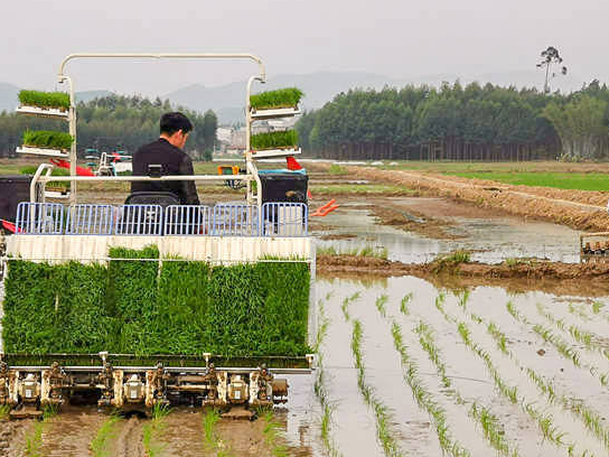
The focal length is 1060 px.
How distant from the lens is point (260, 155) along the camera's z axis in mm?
9959

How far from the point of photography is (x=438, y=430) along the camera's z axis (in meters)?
9.07

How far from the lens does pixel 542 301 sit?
57.0ft

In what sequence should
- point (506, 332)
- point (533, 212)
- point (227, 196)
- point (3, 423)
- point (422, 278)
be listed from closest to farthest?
1. point (3, 423)
2. point (506, 332)
3. point (422, 278)
4. point (533, 212)
5. point (227, 196)

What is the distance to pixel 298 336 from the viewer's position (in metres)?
9.20

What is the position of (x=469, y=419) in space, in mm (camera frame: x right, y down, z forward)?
(1486, 1720, 9618)

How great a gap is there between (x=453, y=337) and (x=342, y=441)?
545 cm

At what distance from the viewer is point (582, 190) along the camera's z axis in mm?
45631

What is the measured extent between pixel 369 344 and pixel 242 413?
14.7 feet

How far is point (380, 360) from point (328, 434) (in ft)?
11.4

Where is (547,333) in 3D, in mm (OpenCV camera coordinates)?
(3214, 1386, 14192)

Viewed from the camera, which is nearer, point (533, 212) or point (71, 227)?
point (71, 227)

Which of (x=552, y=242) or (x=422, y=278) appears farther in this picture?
(x=552, y=242)

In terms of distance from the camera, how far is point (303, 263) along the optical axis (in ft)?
30.2

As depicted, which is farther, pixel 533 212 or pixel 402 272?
pixel 533 212

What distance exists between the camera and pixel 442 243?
27421mm

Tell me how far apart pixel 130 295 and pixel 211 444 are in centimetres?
155

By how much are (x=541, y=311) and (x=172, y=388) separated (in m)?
8.46

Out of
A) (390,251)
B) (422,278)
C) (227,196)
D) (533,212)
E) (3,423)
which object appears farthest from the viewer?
(227,196)

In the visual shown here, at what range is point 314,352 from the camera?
928 centimetres

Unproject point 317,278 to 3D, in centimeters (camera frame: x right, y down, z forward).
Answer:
(24, 94, 2012)

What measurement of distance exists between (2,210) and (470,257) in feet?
49.0

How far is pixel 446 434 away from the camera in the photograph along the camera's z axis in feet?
29.8
